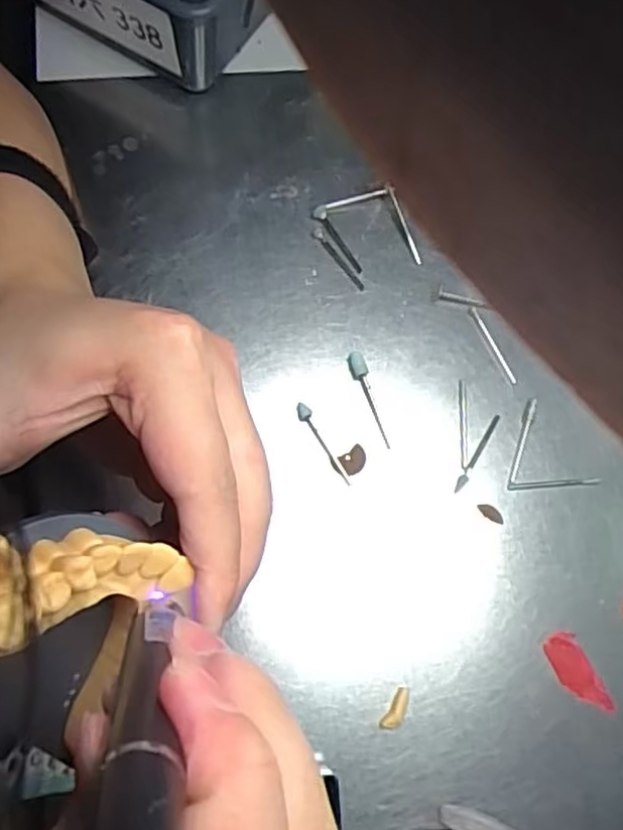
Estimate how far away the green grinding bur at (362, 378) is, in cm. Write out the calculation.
Endpoints: (354, 351), (386, 448)
True span ≈ 4.8 cm
Apparent span = √((386 - 354)² + (448 - 351)²) = 102 px
Focal length ≈ 690 px
Depth = focal length · true span / apparent span = 690 · 4.8 / 102 = 32.5 cm
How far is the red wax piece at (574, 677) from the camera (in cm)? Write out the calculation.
Endpoints: (555, 632), (606, 712)
True span ≈ 4.1 cm
Apparent span = √((606 - 555)² + (712 - 632)²) = 95 px
Depth = focal length · true span / apparent span = 690 · 4.1 / 95 = 29.8 cm
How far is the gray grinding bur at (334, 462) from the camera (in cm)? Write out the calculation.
Endpoints: (301, 402), (346, 485)
True span ≈ 4.3 cm
Apparent span = √((346 - 301)² + (485 - 402)²) = 94 px
Depth = focal length · true span / apparent span = 690 · 4.3 / 94 = 31.6 cm
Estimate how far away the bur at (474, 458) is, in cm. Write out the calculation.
Endpoints: (498, 415), (455, 493)
True span ≈ 4.1 cm
Apparent span = √((498 - 455)² + (493 - 415)²) = 89 px
Depth = focal length · true span / apparent span = 690 · 4.1 / 89 = 31.8 cm
